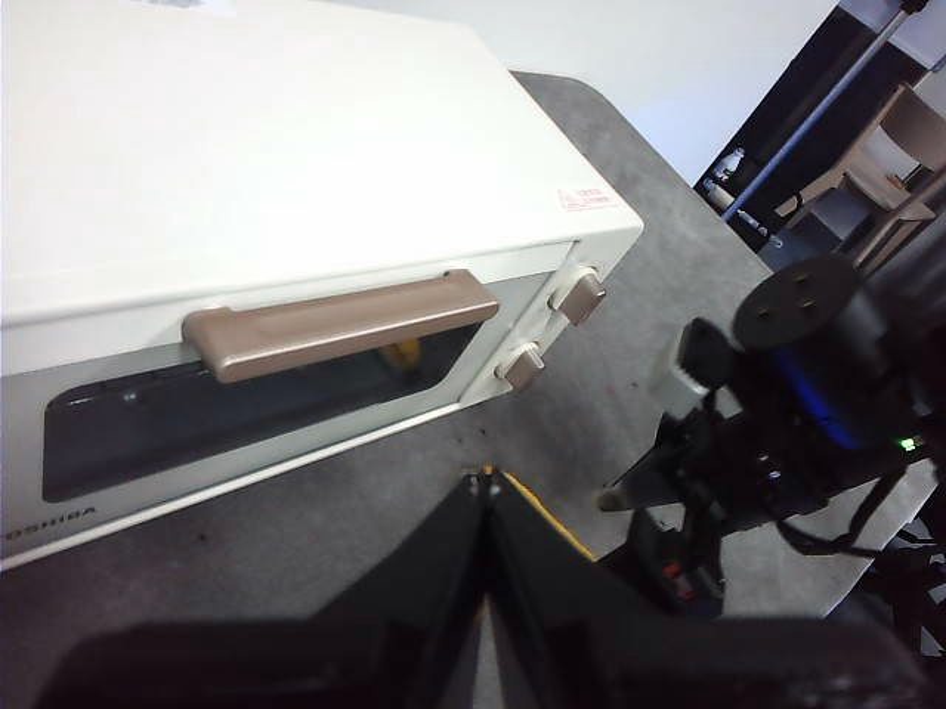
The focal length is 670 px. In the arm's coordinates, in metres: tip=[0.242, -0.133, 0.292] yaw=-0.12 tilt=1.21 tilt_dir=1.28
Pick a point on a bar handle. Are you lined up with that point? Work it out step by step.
Bar handle: pixel (263, 340)
Going straight down, the gripper lands at: (356, 684)
Error right in the image ≈ -0.050 m
Error up in the image ≈ 0.110 m
Image right, in the arm's axes = (cos(yaw), sin(yaw)) = (cos(-0.12), sin(-0.12)) = (0.993, -0.120)
Image up, in the arm's axes = (-sin(yaw), cos(yaw)) = (0.120, 0.993)
Move = error right × image right + error up × image up = -0.050 × (0.993, -0.120) + 0.110 × (0.120, 0.993) = (-0.036, 0.115) m
New position = tip + move = (0.242, -0.133) + (-0.036, 0.115) = (0.206, -0.018) m
Distance to move = √((-0.036)² + 0.115²) = 0.121 m
Lined up (within 0.02 m)? 0.121 ≥ 0.02, so no
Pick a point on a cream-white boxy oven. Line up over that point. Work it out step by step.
Cream-white boxy oven: pixel (303, 232)
Going straight down, the gripper lands at: (356, 684)
Error right in the image ≈ -0.049 m
Error up in the image ≈ 0.164 m
Image right, in the arm's axes = (cos(yaw), sin(yaw)) = (cos(-0.12), sin(-0.12)) = (0.993, -0.120)
Image up, in the arm's axes = (-sin(yaw), cos(yaw)) = (0.120, 0.993)
Move = error right × image right + error up × image up = -0.049 × (0.993, -0.120) + 0.164 × (0.120, 0.993) = (-0.029, 0.169) m
New position = tip + move = (0.242, -0.133) + (-0.029, 0.169) = (0.213, 0.036) m
Distance to move = √((-0.029)² + 0.169²) = 0.171 m
Lined up before the move (within 0.02 m)? 0.171 ≥ 0.02, so no
